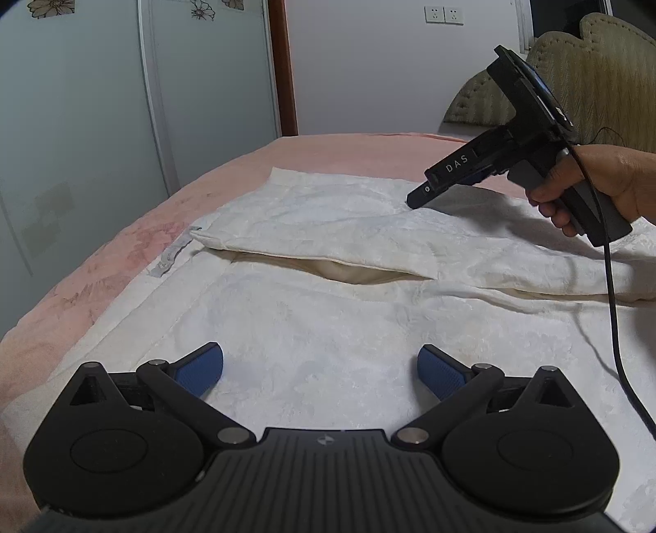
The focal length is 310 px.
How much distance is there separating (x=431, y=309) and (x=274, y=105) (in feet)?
4.760

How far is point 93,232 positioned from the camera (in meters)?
0.602

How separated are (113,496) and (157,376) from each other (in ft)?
0.169

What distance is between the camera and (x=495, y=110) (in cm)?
106.6

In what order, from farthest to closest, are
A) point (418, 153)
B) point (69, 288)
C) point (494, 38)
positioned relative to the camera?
point (494, 38) → point (418, 153) → point (69, 288)

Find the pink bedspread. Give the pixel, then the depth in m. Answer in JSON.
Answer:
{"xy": [123, 254], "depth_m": 0.245}

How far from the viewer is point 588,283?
0.137 metres

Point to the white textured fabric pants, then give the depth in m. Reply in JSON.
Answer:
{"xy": [328, 312], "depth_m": 0.159}

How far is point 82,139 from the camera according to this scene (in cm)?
51.2

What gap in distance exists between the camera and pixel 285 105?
4.446 feet

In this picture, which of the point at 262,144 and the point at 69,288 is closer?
the point at 69,288

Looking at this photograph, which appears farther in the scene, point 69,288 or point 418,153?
point 418,153

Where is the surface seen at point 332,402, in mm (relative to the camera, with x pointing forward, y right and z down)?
(116, 3, 50)

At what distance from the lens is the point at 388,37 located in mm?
1080

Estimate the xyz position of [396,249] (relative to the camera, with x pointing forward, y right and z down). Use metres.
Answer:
(0.181, 0.042, -0.016)

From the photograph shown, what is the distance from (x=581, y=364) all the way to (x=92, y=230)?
874mm

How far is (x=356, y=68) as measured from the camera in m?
1.219

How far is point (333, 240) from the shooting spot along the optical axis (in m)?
0.198

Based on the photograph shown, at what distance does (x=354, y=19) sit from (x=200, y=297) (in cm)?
153.5
